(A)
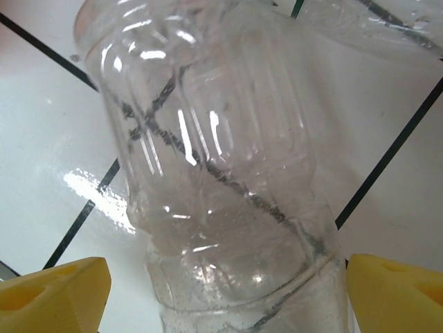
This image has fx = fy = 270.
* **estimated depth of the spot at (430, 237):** 0.123 m.
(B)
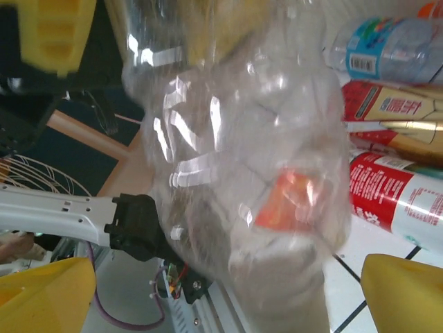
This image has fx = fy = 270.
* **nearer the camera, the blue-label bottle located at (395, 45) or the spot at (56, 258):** The blue-label bottle located at (395, 45).
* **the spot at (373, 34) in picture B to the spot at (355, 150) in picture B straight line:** 0.128 m.
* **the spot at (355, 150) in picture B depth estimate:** 0.271 m.
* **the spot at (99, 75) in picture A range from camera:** 0.127 m.
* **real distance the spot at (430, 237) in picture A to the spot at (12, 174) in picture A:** 0.199 m.
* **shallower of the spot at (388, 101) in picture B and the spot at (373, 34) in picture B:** The spot at (388, 101) in picture B.
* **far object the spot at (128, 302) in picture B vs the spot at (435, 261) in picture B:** The spot at (128, 302) in picture B.
